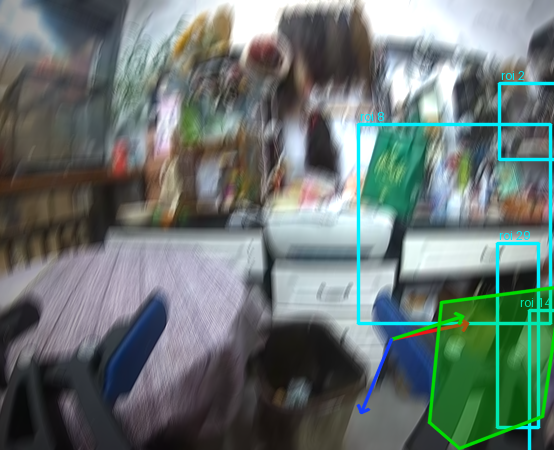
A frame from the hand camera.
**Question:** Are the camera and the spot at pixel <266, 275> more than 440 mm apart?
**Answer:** yes

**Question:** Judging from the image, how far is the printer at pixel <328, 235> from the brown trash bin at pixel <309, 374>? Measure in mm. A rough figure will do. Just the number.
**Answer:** 429

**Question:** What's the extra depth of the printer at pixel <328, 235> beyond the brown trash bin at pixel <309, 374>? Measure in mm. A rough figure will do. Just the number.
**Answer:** 136

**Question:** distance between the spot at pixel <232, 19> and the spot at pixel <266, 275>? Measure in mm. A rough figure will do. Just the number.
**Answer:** 1374

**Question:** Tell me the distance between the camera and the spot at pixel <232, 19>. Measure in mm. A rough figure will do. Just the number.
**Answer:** 1101

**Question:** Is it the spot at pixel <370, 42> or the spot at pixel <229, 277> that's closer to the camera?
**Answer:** spot at pixel <229, 277>

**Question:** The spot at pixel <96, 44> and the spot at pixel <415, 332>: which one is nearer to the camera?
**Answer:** spot at pixel <415, 332>

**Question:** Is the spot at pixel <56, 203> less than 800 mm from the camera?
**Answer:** no

